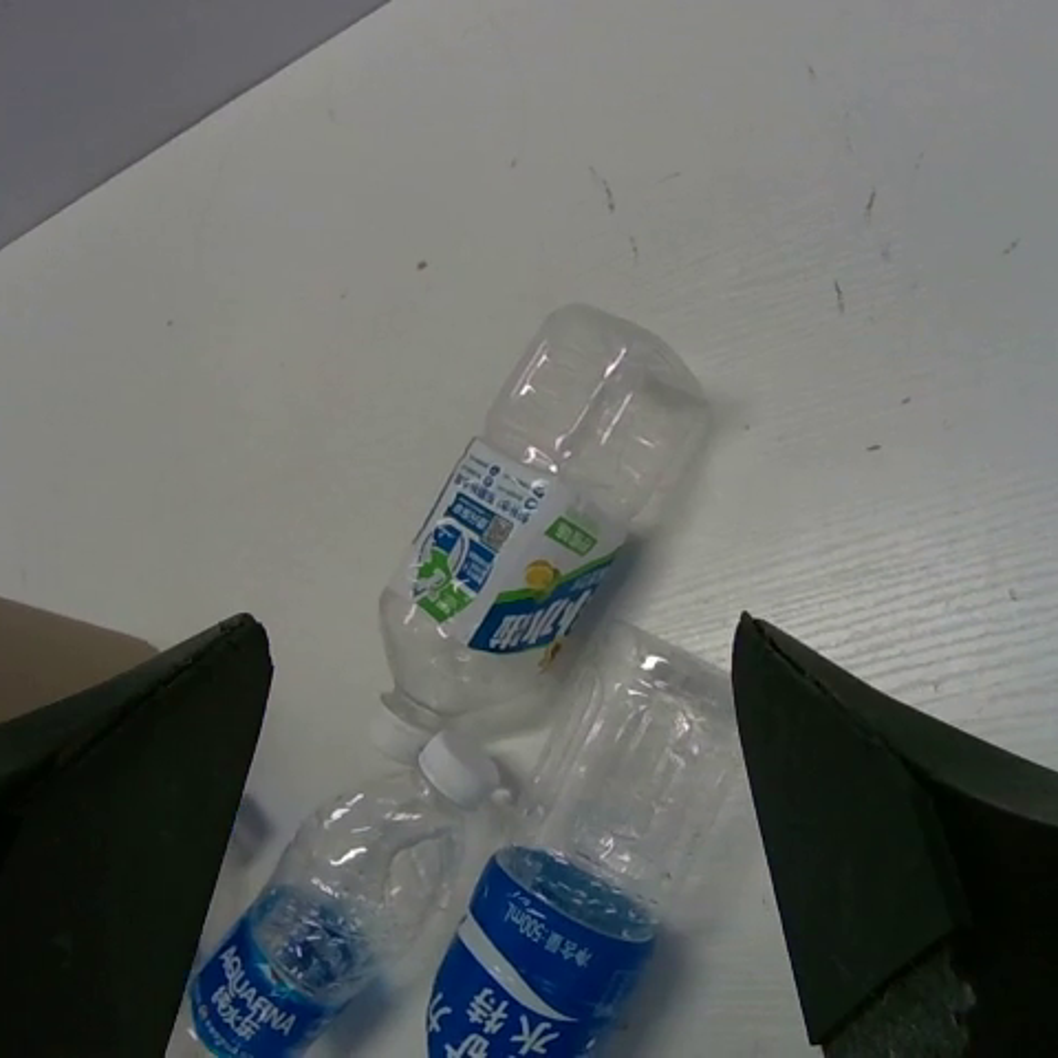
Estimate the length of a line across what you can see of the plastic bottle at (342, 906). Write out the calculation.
Physical span ≈ 6.2 cm
Edge pixels: (282, 856), (399, 953)
Span in the image = √((399 − 282)² + (953 − 856)²) = 152 px
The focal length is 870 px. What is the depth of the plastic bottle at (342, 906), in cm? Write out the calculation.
Depth = focal length × physical span ÷ span in the image = 870 × 6.2 ÷ 152 = 35.5 cm
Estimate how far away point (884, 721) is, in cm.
9.7
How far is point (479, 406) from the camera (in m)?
0.427
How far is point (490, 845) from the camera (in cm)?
35.8
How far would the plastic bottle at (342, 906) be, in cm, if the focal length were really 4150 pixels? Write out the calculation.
Depth = focal length × physical span ÷ span in the image = 4150 × 6.2 ÷ 152 = 169.3 cm
